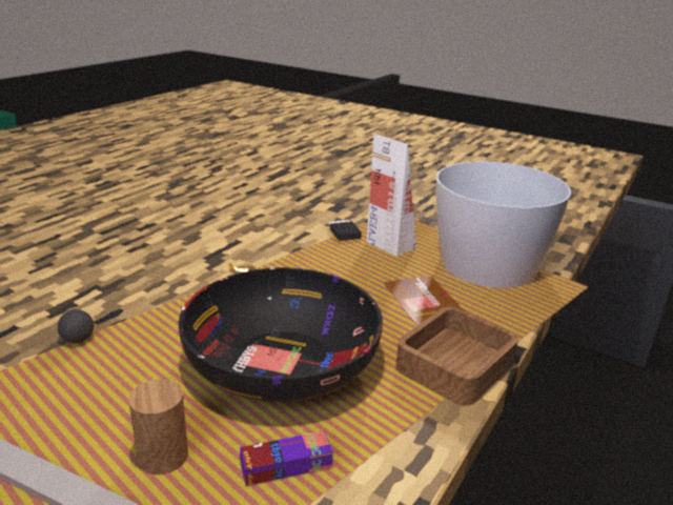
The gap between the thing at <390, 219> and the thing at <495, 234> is 26 millimetres.
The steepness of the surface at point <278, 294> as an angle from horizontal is 56°.
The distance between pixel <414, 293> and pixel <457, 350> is 103 millimetres.
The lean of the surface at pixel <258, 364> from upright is 90°.
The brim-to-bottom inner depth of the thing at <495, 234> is 86 millimetres.
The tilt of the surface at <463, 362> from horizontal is 0°.
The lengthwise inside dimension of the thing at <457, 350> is 72 millimetres.
